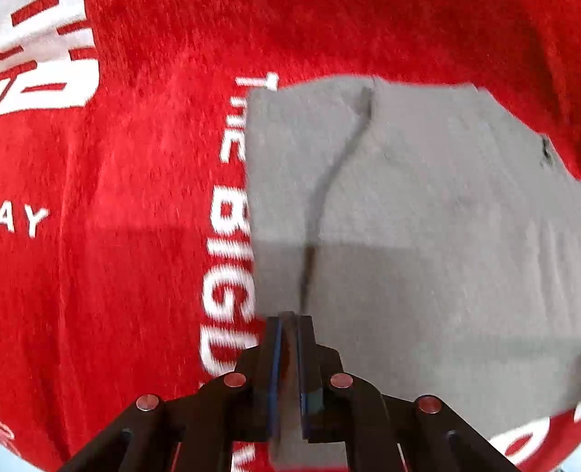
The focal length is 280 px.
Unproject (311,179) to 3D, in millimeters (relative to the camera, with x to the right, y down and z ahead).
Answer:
(13, -36, 179)

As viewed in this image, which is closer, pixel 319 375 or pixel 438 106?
pixel 319 375

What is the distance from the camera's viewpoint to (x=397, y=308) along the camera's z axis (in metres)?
0.156

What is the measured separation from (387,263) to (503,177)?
14.3cm

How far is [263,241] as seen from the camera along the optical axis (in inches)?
6.88

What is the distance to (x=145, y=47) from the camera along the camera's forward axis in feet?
0.675

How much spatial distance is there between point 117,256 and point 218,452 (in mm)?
173

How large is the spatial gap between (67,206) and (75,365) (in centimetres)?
13.3

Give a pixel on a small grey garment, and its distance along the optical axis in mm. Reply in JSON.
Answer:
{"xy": [439, 233], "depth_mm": 169}

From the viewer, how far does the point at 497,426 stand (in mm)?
126

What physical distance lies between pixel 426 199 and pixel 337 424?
0.155 meters

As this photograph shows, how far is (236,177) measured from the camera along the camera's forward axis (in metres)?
0.192

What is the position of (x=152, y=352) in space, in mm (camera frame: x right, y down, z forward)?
(-96, 80, 167)

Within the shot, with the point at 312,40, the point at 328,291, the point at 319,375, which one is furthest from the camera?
the point at 312,40

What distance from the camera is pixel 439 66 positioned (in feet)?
0.730

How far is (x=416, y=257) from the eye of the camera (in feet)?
0.539

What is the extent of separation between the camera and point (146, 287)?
176 millimetres

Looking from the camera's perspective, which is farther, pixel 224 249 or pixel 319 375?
pixel 224 249
